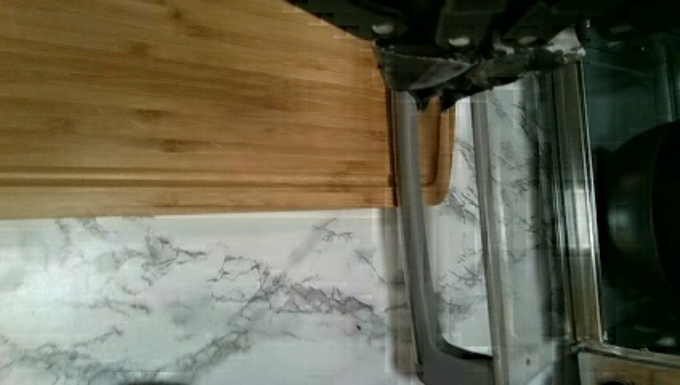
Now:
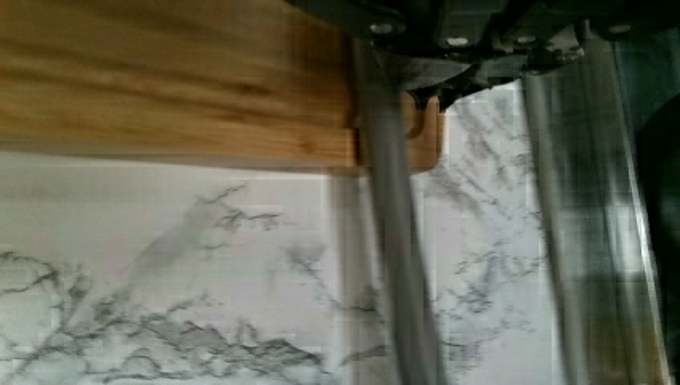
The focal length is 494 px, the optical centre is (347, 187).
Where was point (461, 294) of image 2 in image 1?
[460, 274]
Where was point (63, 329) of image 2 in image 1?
[261, 289]
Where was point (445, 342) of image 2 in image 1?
[446, 302]
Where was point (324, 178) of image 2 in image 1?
[377, 210]
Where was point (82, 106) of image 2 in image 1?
[271, 195]
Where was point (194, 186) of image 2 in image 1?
[312, 221]
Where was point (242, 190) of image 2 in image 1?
[334, 220]
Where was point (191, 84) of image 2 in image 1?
[314, 176]
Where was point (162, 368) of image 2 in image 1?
[299, 307]
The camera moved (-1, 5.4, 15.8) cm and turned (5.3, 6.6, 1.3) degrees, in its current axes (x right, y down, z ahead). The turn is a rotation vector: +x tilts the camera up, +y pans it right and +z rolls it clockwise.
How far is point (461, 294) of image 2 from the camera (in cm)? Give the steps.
In image 1: (460, 274)
Lens distortion: small
Without the rotation = (460, 274) rotated by (-5.3, -6.6, -1.3) degrees = (405, 318)
Shift in x = 405 - 461 = -56 px
Pixels from centre = 405 - 347 = 58 px
Depth = (focal length * move right - pixels from centre * move ahead) / shift = (494 * (-1) - 58 * 15.8) / (-56) = (-494 - 916.4) / (-56) = -1410.4 / (-56) = 25.2 cm
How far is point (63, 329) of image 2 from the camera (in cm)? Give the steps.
In image 1: (261, 289)
Lens distortion: small
Without the rotation = (261, 289) rotated by (-5.3, -6.6, -1.3) degrees = (201, 344)
Shift in x = 201 - 63 = 138 px
Pixels from centre = 201 - 347 = -146 px
Depth = (focal length * move right - pixels from centre * move ahead) / shift = (494 * (-1) - (-146) * 15.8) / 138 = (-494 - (-2306.8)) / 138 = 1812.8 / 138 = 13.1 cm
